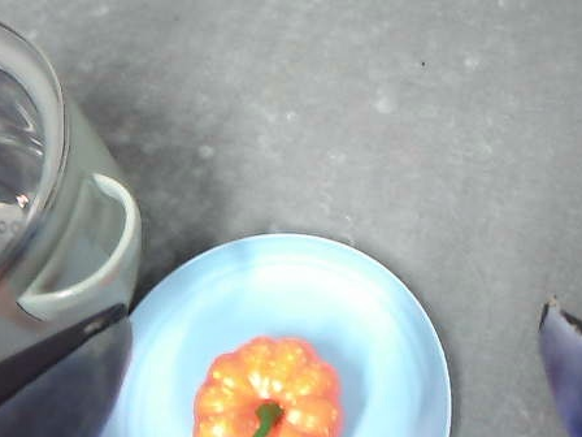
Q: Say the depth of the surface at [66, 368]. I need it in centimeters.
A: The camera depth at the surface at [66, 368] is 10.4 centimetres.
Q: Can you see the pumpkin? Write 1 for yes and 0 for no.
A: 1
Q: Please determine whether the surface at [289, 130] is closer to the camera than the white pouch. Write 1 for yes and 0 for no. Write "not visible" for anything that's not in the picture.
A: not visible
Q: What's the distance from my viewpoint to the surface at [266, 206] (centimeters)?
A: From the viewpoint of this photo, the surface at [266, 206] is 42.8 centimetres away.
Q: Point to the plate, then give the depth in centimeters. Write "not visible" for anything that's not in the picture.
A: [302, 286], 38.7 centimetres
